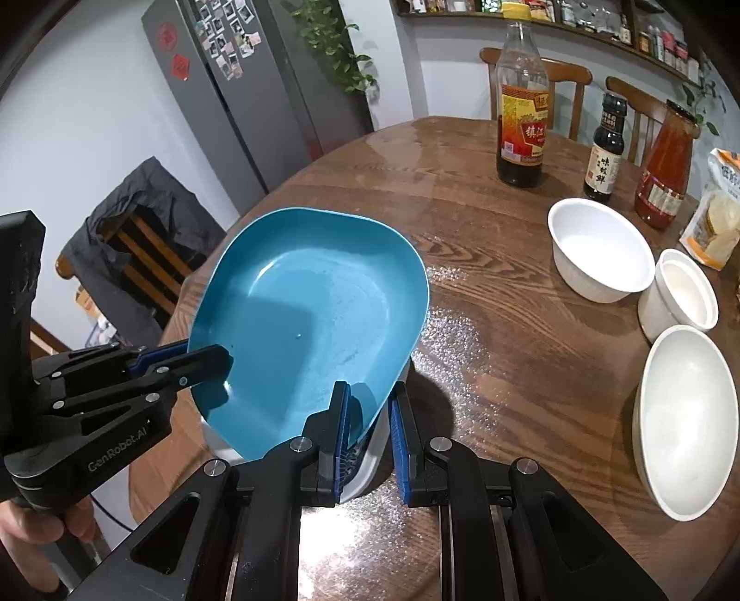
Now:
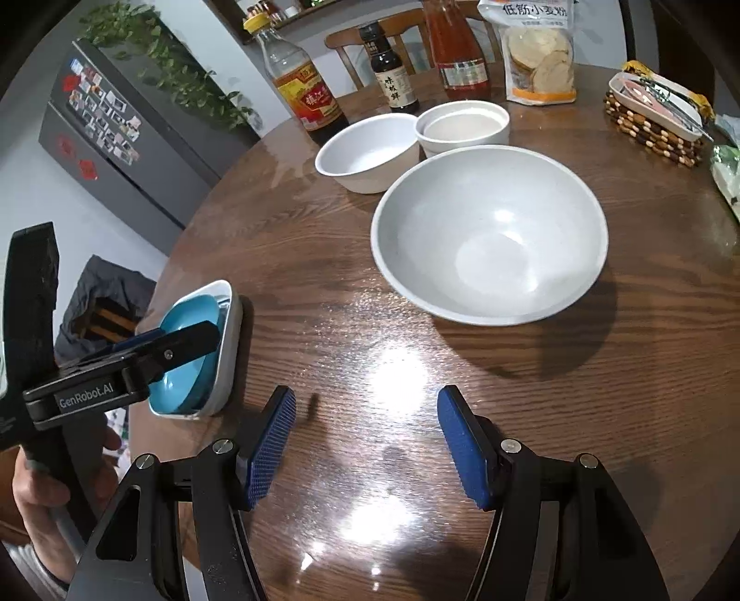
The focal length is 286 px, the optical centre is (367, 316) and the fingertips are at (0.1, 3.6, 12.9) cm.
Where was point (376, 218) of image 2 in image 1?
[645, 384]
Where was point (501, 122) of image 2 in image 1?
[711, 314]
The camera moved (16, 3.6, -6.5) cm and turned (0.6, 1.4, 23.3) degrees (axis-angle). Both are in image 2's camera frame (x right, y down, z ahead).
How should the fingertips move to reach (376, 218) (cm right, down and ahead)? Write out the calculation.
In image 1: (645, 384)
Lens distortion: too large to triangulate
Depth: about 17.4 cm
Right of the camera: about 0.6 cm
Down from the camera: about -6.2 cm
Offset = (right, down, depth) - fingertips = (0.6, -6.2, 17.4) - (0.1, 3.6, 12.9) = (0.5, -9.8, 4.5) cm
Between the fingers? no
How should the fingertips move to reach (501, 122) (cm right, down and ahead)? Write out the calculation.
In image 1: (711, 314)
Lens distortion: too large to triangulate
Depth: about 18.3 cm
Right of the camera: about 11.5 cm
Down from the camera: about -16.6 cm
Offset = (right, down, depth) - fingertips = (11.5, -16.6, 18.3) - (0.1, 3.6, 12.9) = (11.4, -20.2, 5.4) cm
Between the fingers? no
